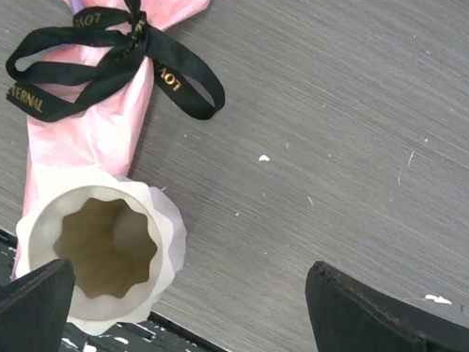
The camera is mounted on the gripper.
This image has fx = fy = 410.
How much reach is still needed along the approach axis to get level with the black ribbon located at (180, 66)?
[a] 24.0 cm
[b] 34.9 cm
a
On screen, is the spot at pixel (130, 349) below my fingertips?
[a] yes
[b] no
a
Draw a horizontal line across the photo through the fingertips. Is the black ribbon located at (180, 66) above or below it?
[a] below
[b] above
b
